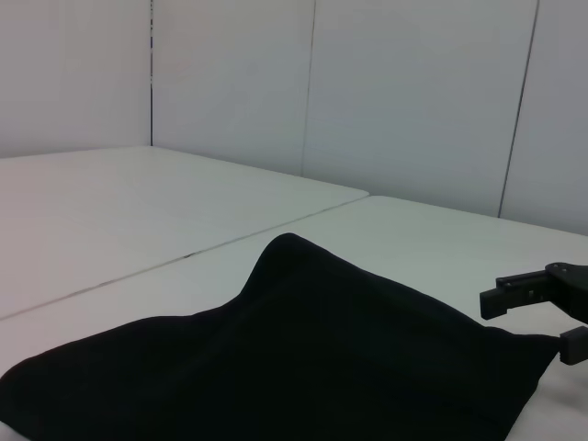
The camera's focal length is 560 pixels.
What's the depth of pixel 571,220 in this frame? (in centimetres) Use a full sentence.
The distance between the lens and pixel 571,220 is 84.9 centimetres.
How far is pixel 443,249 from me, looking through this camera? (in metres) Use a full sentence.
From where the picture was taken, pixel 443,249 is about 0.701 metres away.
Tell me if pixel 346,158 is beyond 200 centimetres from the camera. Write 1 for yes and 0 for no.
0
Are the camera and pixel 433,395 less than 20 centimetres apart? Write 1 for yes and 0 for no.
0
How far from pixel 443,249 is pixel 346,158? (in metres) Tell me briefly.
Straight-line distance, pixel 346,158 to pixel 443,249: 0.363 metres.
